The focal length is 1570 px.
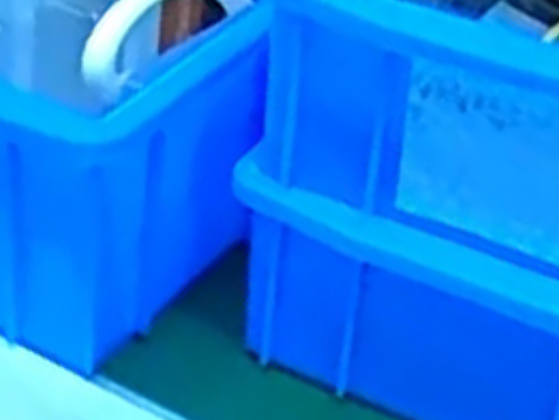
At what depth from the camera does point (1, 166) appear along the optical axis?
398 millimetres

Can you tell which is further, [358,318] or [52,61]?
[52,61]

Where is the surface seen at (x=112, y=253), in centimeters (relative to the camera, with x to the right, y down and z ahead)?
(-4.4, 1.2, 41.2)

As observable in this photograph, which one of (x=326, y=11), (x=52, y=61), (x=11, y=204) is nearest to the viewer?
(x=326, y=11)

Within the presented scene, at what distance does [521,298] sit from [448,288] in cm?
2.0

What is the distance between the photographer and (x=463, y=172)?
375 millimetres

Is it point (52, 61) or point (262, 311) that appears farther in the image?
point (52, 61)

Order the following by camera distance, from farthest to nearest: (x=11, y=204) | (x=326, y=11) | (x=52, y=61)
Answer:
1. (x=52, y=61)
2. (x=11, y=204)
3. (x=326, y=11)

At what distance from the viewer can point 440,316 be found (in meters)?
0.40

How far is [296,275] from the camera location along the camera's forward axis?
41.7 centimetres

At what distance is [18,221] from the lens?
41.0 cm

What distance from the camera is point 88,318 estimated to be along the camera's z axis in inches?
16.44

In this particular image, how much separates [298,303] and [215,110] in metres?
0.06

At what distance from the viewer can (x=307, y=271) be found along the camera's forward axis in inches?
16.32

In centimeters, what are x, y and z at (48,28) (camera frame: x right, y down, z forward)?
(-7.1, -5.6, 47.8)

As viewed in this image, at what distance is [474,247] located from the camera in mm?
383

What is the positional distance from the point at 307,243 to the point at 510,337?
57 mm

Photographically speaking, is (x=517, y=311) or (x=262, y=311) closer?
(x=517, y=311)

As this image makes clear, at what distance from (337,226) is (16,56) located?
0.12 meters

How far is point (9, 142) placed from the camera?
39.0cm

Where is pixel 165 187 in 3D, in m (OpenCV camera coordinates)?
(-0.030, -0.006, 0.416)

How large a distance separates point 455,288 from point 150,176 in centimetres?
8.3

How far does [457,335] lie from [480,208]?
42 mm
